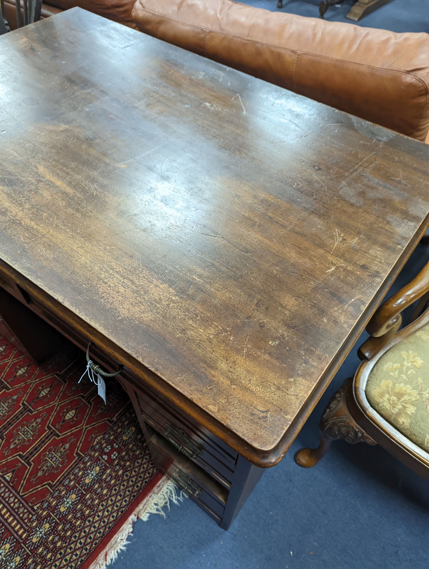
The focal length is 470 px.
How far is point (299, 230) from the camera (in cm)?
102.5
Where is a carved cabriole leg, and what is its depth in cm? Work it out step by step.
Location: (334, 429)
Endpoints: (307, 467), (352, 379)
Apparent size = √((352 - 307)² + (467 - 379)²) = 99 px
Real size ≈ 26.7 cm
Distance from the camera = focal length · real size / apparent size = 470 · 26.7 / 99 = 126.8 cm
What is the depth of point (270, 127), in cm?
123.7
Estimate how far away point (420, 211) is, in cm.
106.4
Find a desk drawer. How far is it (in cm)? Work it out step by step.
Location: (188, 438)
Endpoints: (135, 393), (232, 476)
Apparent size = √((232 - 135)² + (476 - 393)²) = 128 px
Real size ≈ 28.7 cm
Distance from the camera = focal length · real size / apparent size = 470 · 28.7 / 128 = 105.4 cm
